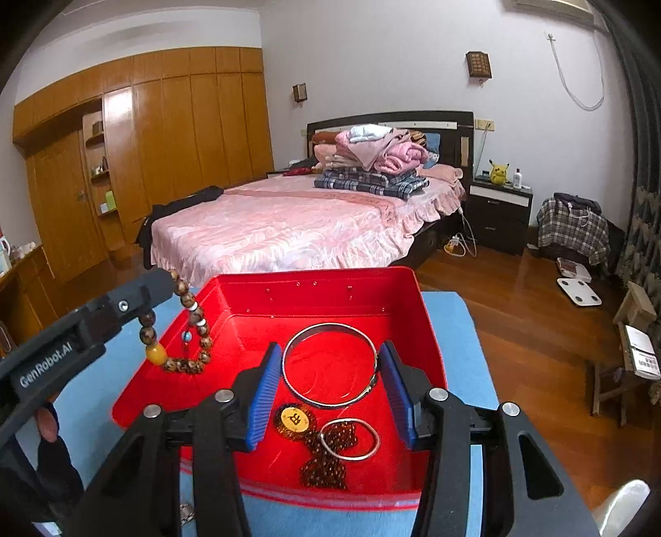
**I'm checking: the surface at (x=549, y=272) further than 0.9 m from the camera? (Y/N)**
Y

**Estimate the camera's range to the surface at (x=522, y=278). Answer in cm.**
about 124 cm

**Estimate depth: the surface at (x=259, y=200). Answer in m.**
about 1.28 m

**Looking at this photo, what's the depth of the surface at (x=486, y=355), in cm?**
about 82 cm

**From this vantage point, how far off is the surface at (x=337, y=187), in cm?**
about 134 cm

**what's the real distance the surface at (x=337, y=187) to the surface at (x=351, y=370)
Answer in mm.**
about 1248 mm

